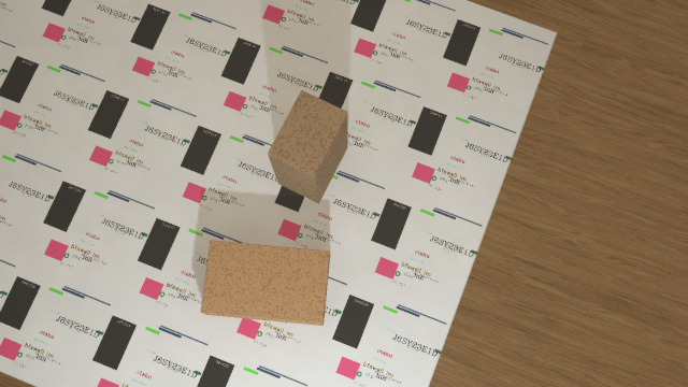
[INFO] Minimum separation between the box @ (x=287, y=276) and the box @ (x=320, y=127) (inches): 3
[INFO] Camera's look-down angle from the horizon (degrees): 78
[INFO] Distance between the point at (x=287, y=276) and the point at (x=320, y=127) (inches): 9
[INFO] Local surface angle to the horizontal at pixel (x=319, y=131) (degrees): 0
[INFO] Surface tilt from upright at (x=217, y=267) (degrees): 90
